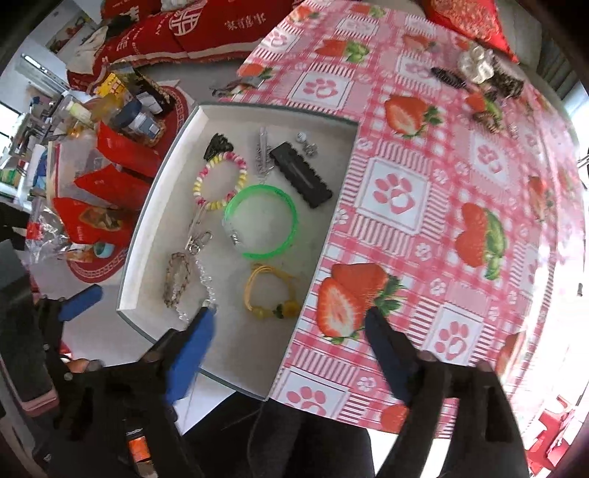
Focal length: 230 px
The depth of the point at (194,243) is 237 millimeters.
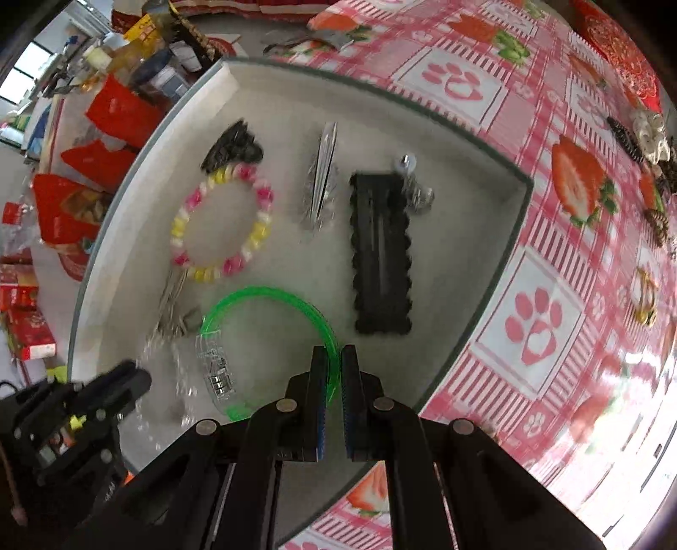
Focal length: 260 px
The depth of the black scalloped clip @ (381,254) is 122 millimeters.
